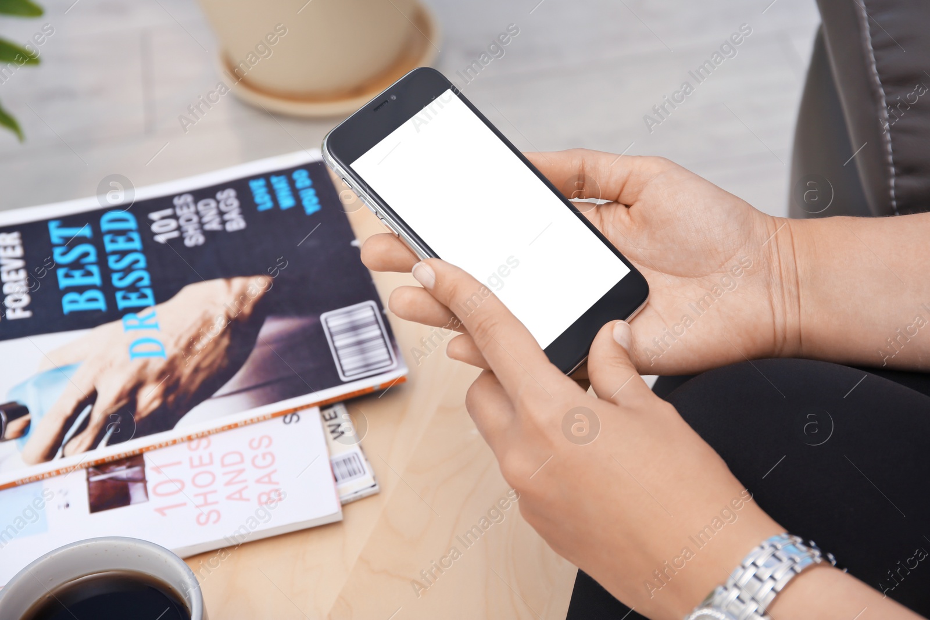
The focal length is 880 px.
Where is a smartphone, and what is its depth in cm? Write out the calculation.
Position in the image: (485, 213)
Edges: (359, 110), (613, 319)
Apparent span = √((613 − 359)² + (319 − 110)²) = 329 px
Physical span ≈ 12.3 cm
Distance from the camera = focal length × physical span ÷ apparent span = 880 × 12.3 ÷ 329 = 32.9 cm
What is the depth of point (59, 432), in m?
0.303
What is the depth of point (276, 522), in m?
0.288
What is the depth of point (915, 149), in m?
0.340
